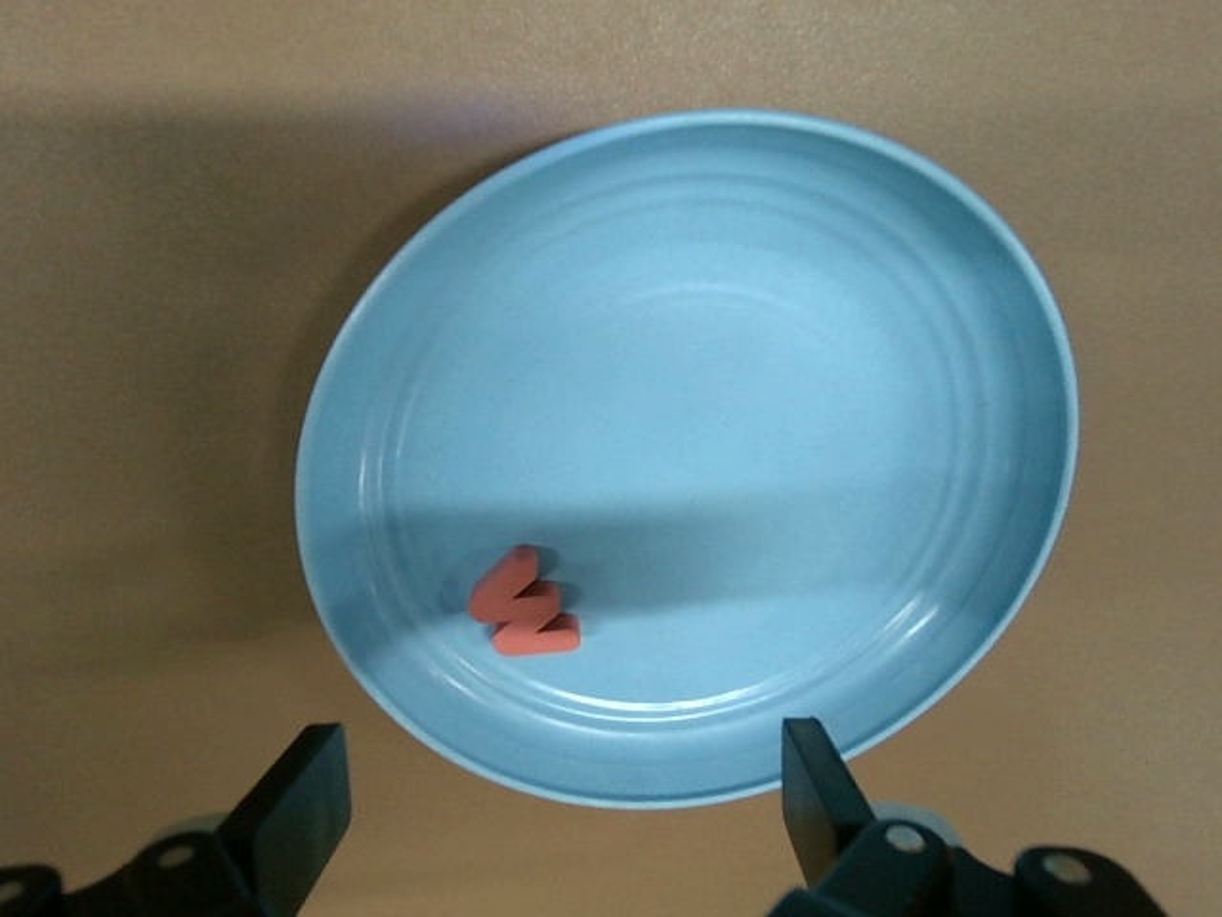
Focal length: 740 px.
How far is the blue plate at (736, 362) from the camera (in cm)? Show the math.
Physical size ≈ 19.1 cm
Edges: (319, 607), (1054, 306)
Apparent size = √((1054 − 319)² + (607 − 306)²) = 794 px
Distance from the camera = focal length × physical size / apparent size = 740 × 19.1 / 794 = 17.8 cm
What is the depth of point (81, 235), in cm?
16.3
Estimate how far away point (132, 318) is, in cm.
17.2
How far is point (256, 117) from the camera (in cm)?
15.8
